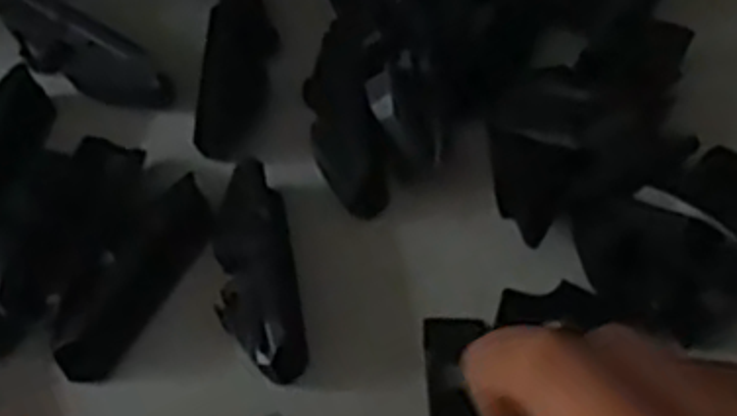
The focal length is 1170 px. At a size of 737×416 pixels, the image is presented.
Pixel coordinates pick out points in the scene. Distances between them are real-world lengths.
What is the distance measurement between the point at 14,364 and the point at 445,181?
0.486ft

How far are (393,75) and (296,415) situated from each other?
115 mm

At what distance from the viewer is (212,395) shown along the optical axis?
340 mm

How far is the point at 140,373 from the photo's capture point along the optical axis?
34.1 centimetres

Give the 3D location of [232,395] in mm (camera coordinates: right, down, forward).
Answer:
(-40, 55, 340)

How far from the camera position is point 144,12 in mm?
422

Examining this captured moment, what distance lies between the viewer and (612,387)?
0.26 meters

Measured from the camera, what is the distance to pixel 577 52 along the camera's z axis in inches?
16.11

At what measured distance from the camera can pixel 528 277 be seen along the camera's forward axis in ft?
1.18

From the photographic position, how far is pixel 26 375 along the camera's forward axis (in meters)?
0.34

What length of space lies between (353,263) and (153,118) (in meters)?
0.09

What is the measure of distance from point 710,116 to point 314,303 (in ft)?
0.49

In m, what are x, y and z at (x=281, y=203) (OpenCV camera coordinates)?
(-0.028, -0.002, 0.379)

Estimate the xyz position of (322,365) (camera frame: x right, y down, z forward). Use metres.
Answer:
(-0.014, 0.047, 0.345)

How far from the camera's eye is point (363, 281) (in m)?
0.36

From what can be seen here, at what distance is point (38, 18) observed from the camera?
1.315 feet
